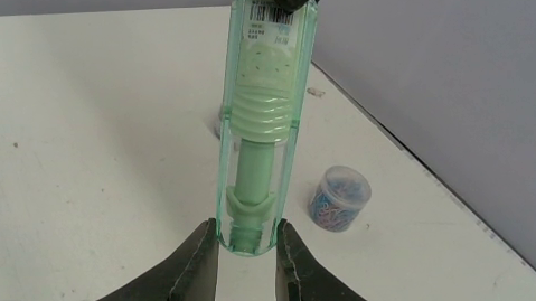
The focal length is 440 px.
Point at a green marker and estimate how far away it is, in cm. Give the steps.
Position in the image: (271, 38)
Opposite edges: (223, 115), (298, 125)
Apparent size = sqrt((298 - 223)^2 + (125 - 115)^2) = 76 px
Physical size: about 2.5 cm
Distance = focal length * physical size / apparent size = 440 * 2.5 / 76 = 14.5 cm
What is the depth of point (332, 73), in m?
0.786
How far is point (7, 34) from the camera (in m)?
0.578
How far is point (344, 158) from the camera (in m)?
0.616
